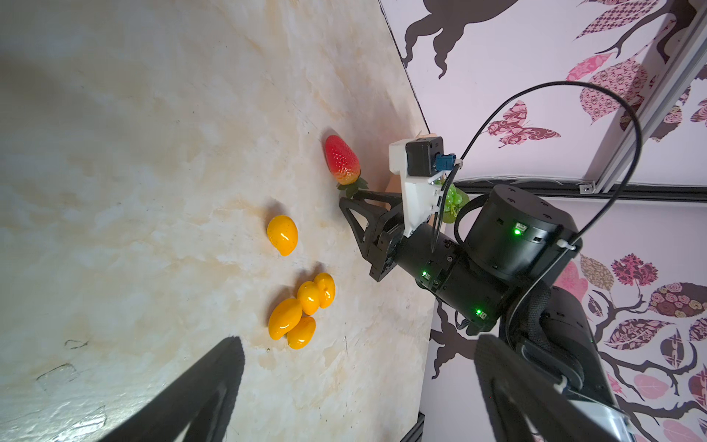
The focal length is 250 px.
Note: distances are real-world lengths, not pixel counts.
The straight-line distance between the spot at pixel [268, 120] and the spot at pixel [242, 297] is 15 cm.
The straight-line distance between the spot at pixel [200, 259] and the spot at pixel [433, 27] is 51 cm.
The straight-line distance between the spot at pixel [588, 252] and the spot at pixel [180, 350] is 100 cm.
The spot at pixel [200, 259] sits 18 cm from the camera.
